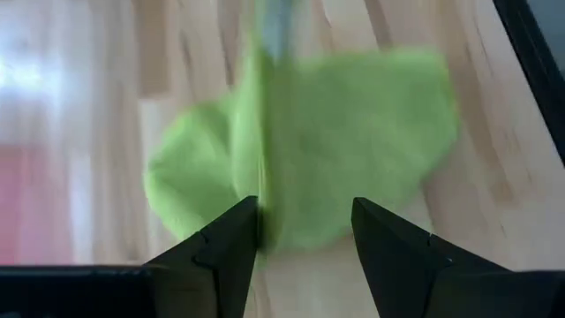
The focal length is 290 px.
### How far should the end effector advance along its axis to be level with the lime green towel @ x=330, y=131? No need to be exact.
Roughly 11 centimeters.

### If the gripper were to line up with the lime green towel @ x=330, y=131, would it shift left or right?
Right.

